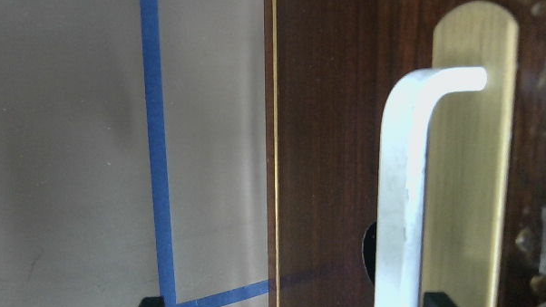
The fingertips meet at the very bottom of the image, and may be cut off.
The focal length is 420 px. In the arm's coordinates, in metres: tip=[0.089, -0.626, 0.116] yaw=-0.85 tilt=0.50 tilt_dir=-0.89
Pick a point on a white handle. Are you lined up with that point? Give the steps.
White handle: pixel (414, 97)
Where the gripper would land: (189, 224)
Gap right in the picture ≈ 0.018 m
Gap up in the picture ≈ 0.078 m
Picture right, in the arm's axes = (cos(yaw), sin(yaw)) = (cos(-0.85), sin(-0.85)) = (0.660, -0.751)
Picture up, in the arm's axes = (-sin(yaw), cos(yaw)) = (0.751, 0.660)
Move = gap right · picture right + gap up · picture up = 0.018 · (0.660, -0.751) + 0.078 · (0.751, 0.660) = (0.070, 0.038) m
New position = tip + move = (0.089, -0.626) + (0.070, 0.038) = (0.159, -0.588) m
Distance to move = √(0.070² + 0.038²) = 0.080 m
Lined up (within 0.02 m)? 0.080 ≥ 0.02, so no
